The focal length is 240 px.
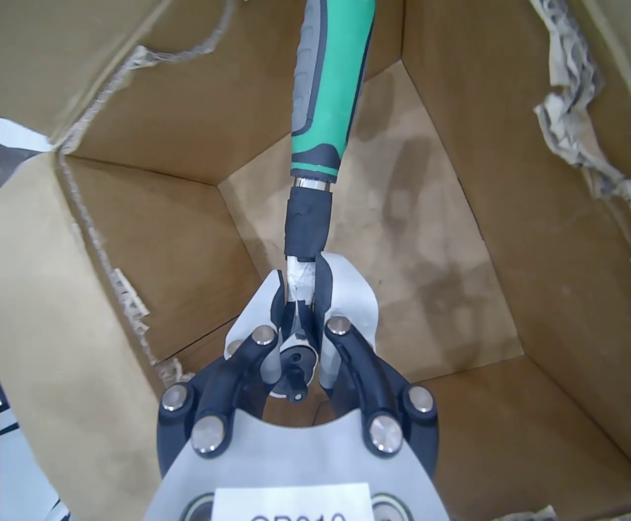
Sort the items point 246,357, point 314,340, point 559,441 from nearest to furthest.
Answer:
point 246,357
point 314,340
point 559,441

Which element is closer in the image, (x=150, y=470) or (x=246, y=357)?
(x=246, y=357)

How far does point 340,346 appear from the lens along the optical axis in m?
0.079

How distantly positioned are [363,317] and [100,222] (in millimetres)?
162

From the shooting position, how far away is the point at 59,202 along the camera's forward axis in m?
0.132

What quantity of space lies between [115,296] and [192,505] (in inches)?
5.13

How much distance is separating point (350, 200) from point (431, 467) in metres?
0.203

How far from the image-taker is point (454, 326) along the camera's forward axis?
0.225 m

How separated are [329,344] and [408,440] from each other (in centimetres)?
3.4

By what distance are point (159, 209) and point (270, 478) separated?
0.631 feet

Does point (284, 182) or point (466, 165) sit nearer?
point (466, 165)

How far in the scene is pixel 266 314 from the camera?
97 millimetres

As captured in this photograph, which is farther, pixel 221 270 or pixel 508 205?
pixel 221 270

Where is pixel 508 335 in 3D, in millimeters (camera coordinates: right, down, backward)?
(176, 64, -212)

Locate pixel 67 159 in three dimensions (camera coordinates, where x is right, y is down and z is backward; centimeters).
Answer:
(-15.1, -6.5, -13.6)

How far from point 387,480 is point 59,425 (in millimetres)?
205

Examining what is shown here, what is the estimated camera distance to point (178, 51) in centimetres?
13.6

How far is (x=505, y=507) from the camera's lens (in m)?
0.124

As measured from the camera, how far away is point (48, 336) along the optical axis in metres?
0.138

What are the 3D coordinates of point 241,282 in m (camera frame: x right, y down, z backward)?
(-0.073, 0.021, -0.246)

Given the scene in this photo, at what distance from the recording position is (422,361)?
242mm

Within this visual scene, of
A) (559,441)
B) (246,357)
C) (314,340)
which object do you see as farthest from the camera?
(559,441)

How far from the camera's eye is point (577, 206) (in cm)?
9.1
